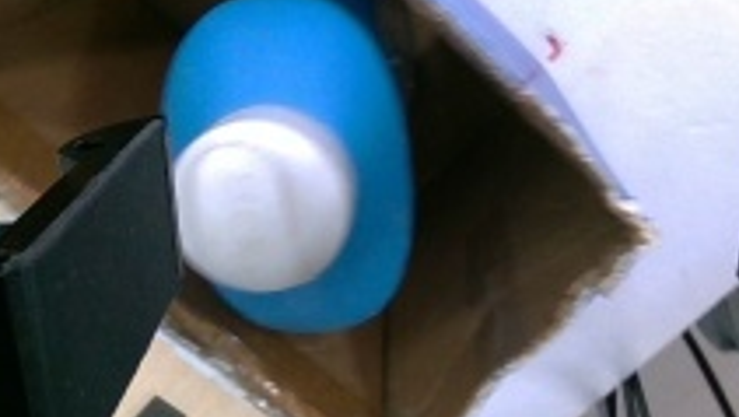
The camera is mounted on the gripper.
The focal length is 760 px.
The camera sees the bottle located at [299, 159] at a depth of 5.1 in.
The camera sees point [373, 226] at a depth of 6.4 in.
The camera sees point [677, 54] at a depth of 12.2 in.
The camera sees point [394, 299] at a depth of 10.6 in.
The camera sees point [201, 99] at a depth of 6.1 in.
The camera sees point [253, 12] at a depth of 6.1 in.
